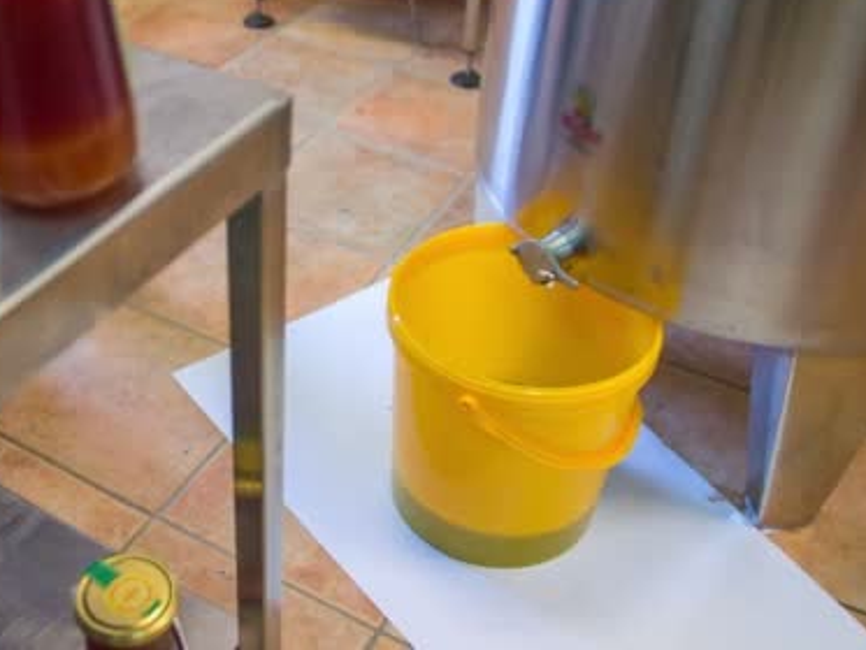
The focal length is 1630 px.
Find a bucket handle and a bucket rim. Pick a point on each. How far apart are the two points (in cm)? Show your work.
Bucket handle: at (553, 453), depth ≈ 142.0 cm
Bucket rim: at (498, 384), depth ≈ 139.8 cm
Gap across the image ≈ 8.1 cm
Depth gap = 142.0 - 139.8 = 2.2 cm
Straight-line distance = sqrt(gap across the image^2 + depth gap^2) = sqrt(8.1^2 + 2.2^2) = 8.4 cm
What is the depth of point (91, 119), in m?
0.90
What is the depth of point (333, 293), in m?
1.98
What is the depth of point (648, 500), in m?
1.66
